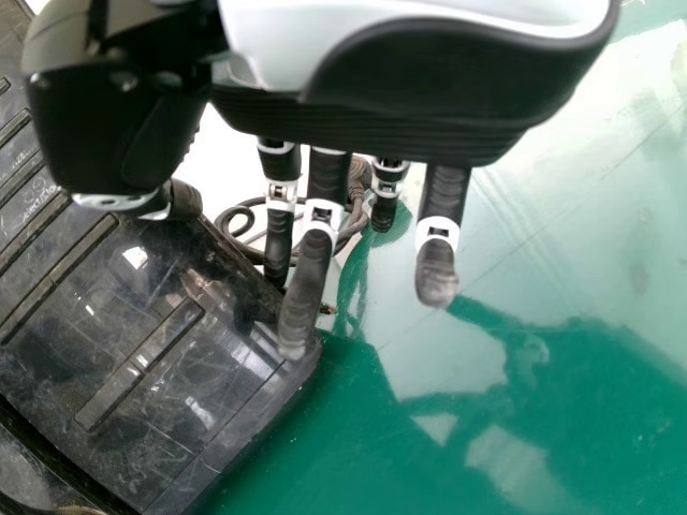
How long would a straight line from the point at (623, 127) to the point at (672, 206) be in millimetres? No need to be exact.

approximately 68 mm

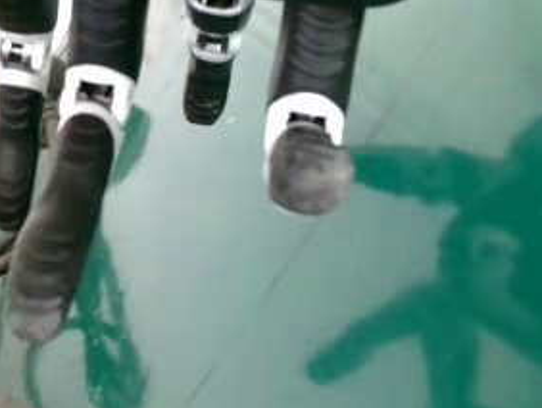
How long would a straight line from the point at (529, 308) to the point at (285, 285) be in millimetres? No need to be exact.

approximately 60 mm

